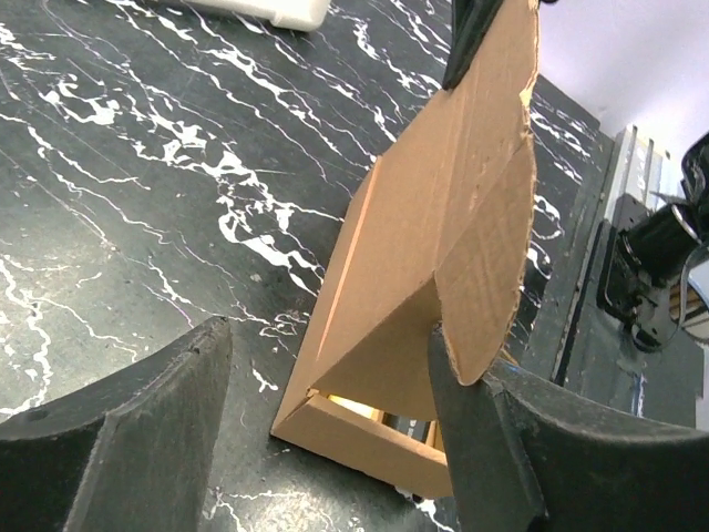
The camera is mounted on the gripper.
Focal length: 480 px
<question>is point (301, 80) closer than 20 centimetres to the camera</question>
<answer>no</answer>
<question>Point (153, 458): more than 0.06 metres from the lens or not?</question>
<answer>yes</answer>
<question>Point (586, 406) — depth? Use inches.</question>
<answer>~3.3 inches</answer>
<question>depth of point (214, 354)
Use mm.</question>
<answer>~127 millimetres</answer>
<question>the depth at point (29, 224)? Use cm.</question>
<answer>~23.5 centimetres</answer>
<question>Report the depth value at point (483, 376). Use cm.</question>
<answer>~9.8 centimetres</answer>
